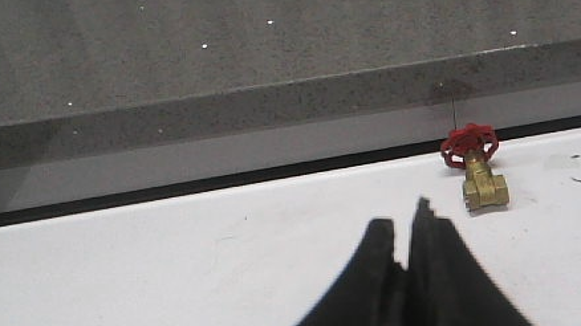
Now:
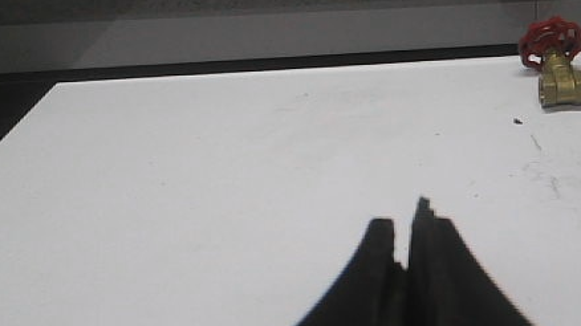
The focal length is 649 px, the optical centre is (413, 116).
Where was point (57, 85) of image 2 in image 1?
out of view
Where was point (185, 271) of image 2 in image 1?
out of view
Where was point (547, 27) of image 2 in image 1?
[465, 133]
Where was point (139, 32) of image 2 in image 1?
[74, 171]
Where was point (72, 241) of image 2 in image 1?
out of view
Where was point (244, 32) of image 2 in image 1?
[179, 159]
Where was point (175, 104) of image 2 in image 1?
[117, 242]
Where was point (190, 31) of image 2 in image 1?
[125, 164]
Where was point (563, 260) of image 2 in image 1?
out of view
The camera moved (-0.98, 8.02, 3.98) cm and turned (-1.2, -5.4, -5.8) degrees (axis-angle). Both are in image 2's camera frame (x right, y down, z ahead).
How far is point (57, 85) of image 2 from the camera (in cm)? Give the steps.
In image 1: out of view, so can't triangulate
Depth ≈ 57.1 cm
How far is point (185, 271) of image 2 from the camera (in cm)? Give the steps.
In image 1: out of view, so can't triangulate
Depth ≈ 35.8 cm
